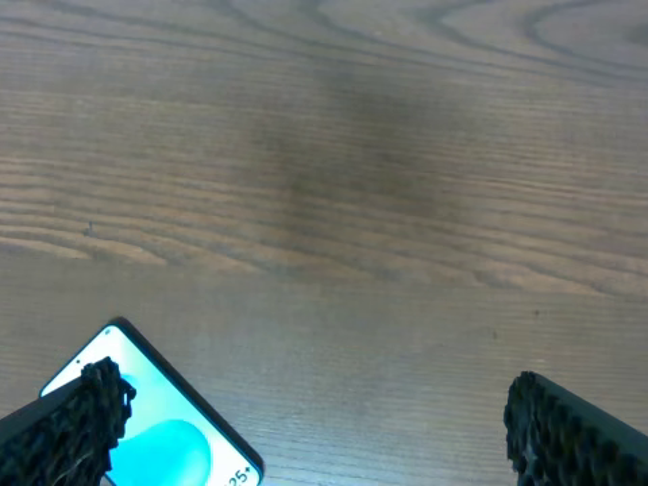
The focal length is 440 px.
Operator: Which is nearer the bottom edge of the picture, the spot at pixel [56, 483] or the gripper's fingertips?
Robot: The spot at pixel [56, 483] is nearer the bottom of the picture than the gripper's fingertips.
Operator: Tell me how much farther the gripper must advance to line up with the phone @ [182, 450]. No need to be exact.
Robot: Approximately 14 cm.
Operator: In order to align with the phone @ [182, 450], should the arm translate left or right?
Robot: Pretty sure it's left.
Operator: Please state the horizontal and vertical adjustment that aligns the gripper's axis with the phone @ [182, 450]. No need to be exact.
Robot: Move the gripper 9 cm left and 19 cm down.
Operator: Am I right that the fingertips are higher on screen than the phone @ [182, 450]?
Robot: Yes.
